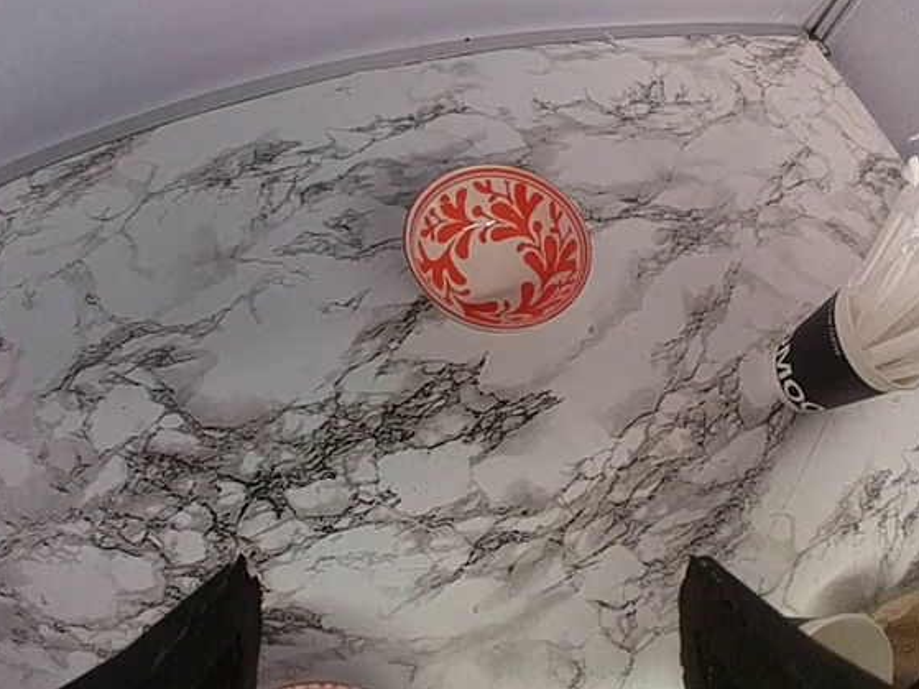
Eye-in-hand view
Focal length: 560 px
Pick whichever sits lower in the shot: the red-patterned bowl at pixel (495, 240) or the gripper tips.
the gripper tips
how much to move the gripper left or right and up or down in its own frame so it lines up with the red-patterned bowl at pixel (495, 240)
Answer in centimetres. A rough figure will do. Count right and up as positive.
[2, -3]
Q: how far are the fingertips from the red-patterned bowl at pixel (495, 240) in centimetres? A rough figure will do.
31
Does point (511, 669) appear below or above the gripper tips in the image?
below
